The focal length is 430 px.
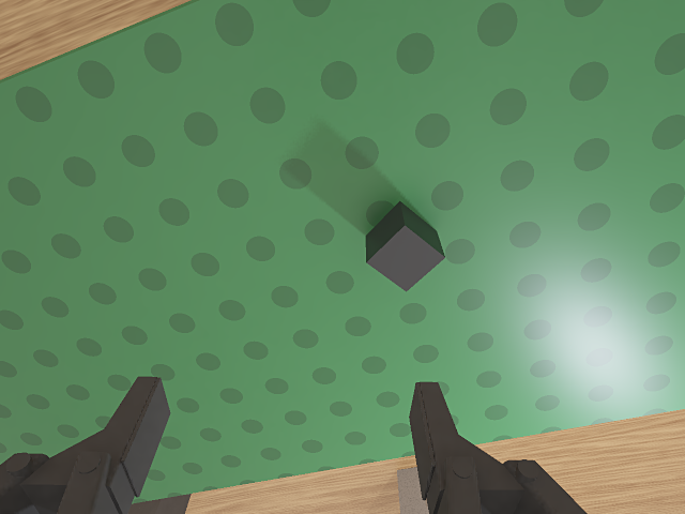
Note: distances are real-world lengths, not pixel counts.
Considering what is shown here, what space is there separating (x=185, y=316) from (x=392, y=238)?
22.9 cm

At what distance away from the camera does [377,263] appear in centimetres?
33.8

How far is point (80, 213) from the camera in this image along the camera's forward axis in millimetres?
371

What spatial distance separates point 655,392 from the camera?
46.5 centimetres

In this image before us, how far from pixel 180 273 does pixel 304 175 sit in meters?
0.15

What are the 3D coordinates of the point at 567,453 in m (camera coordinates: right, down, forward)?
(0.785, 0.684, 1.514)

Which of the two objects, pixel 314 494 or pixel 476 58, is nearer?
pixel 476 58

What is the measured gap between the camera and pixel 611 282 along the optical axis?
0.39m

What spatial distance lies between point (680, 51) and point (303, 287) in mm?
332

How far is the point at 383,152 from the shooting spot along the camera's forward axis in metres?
0.34

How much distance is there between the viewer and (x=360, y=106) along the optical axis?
1.043ft

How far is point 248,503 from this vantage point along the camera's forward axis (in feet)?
5.72

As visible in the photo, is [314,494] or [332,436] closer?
[332,436]

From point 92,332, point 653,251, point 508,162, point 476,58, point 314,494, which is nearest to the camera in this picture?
point 476,58

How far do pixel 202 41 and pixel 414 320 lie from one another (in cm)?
29.5

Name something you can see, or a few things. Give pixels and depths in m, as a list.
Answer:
- block (404, 247): 0.330 m

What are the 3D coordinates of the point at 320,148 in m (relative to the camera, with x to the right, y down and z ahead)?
(-0.017, -0.084, 0.335)

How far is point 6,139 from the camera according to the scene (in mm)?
339
